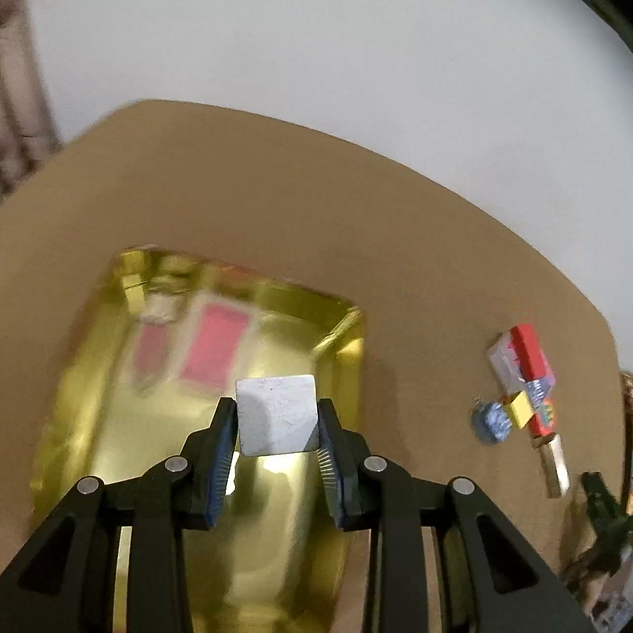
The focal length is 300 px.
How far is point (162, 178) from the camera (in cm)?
29.4
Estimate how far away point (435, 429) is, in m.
0.222
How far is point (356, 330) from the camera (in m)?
0.202
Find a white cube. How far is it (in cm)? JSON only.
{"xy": [277, 409], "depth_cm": 10.7}
